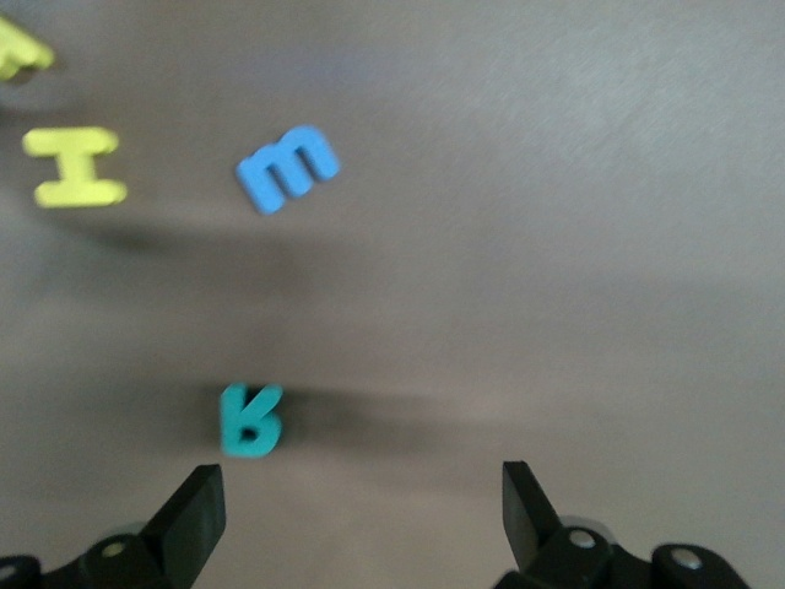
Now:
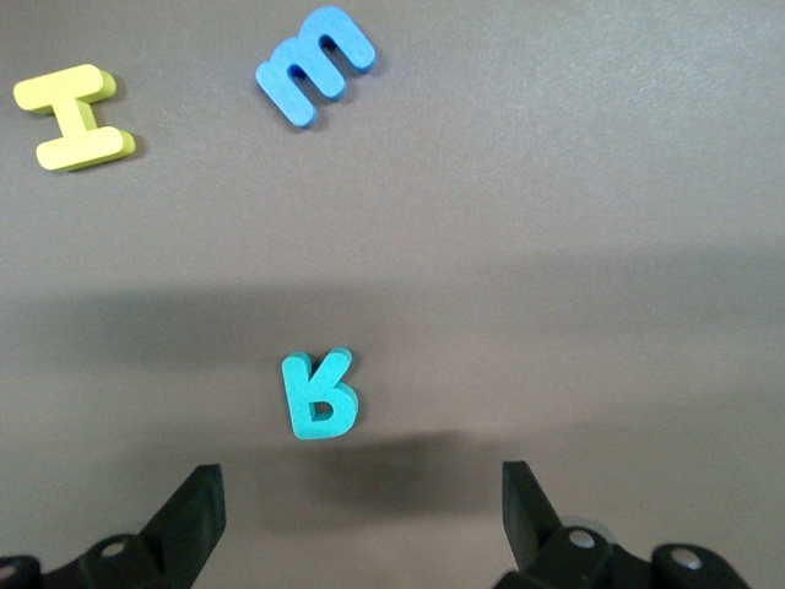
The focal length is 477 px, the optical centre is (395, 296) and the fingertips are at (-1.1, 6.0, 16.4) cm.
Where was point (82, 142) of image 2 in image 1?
[81, 189]
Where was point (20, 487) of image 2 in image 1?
out of view
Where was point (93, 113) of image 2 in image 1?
[95, 166]
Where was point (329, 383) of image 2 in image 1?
[259, 413]
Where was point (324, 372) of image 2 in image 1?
[256, 404]
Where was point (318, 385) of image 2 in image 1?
[249, 414]
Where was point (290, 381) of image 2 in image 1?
[225, 409]
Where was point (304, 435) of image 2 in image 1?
[231, 453]
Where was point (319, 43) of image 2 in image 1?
[296, 151]
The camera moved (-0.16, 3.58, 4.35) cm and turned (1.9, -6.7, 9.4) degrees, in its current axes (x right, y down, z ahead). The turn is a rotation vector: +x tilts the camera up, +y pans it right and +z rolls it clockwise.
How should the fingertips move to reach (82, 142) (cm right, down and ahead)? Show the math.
Match in image 1: (81, 189)
Lens distortion: small
Corrected for the turn = (81, 189) rotated by (-1.9, 6.7, -9.4) degrees = (146, 256)
Disparity in y = 256 − 142 = 114 px
Pixels from centre = 256 − 296 = -40 px
Depth = (focal length × move down − pixels from centre × move ahead) / disparity = (477 × 3.58 − (-40) × 4.35) / 114 = (1707.66 − (-174)) / 114 = 1881.66 / 114 = 16.5 cm
Right of the camera ≈ -11.0 cm
Down from the camera ≈ -5.4 cm
From the fingertips = (right, down, depth) − fingertips = (-11.0, -5.4, 16.5) − (-1.1, 6.0, 16.4) = (-9.9, -11.4, 0.1) cm
Would closing now pinch that exact spot? no
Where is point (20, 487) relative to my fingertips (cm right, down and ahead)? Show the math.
Match in image 1: out of view, so can't triangulate
Depth by eye ≈ 19.6 cm
Right of the camera ≈ -15.6 cm
Down from the camera ≈ 8.0 cm
From the fingertips = (right, down, depth) − fingertips = (-15.6, 8.0, 19.6) − (-1.1, 6.0, 16.4) = (-14.5, 2.0, 3.2) cm
Would closing now pinch that exact spot? no
